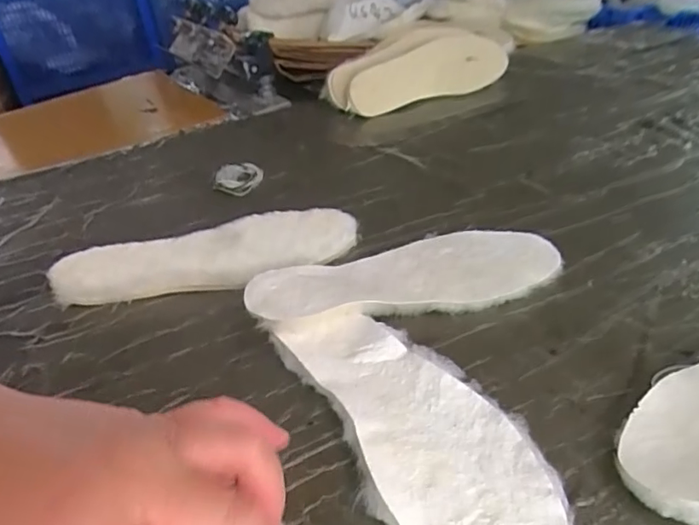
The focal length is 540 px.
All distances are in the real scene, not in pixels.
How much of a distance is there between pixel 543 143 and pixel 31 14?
2278mm

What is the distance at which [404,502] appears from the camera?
0.31 metres

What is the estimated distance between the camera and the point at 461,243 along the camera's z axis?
50.7 cm

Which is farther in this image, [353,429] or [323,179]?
[323,179]

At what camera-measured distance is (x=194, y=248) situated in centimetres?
50.7

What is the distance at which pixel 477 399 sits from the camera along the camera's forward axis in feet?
1.17

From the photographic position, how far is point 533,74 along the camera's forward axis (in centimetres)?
88.4

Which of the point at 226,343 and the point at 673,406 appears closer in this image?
the point at 673,406

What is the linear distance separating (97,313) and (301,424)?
0.740 ft

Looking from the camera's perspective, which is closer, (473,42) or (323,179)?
(323,179)

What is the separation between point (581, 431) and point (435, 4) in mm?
893

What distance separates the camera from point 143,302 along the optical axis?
1.575 ft

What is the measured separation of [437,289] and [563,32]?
33.28 inches

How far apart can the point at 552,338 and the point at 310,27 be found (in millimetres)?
878

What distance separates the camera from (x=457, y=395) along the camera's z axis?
1.187ft

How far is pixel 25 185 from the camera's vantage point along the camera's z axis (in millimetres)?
660

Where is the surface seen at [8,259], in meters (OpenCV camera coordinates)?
(-0.342, -0.003, 0.539)

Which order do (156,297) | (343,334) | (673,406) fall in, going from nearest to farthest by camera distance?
(673,406)
(343,334)
(156,297)

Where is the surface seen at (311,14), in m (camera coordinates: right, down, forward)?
(-0.073, -0.478, 1.037)

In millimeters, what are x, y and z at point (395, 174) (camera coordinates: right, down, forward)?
(54, -105, 641)

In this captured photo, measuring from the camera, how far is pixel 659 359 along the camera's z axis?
1.304 feet

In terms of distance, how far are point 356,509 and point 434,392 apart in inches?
3.67

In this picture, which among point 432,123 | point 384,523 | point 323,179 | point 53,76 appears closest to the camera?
point 384,523
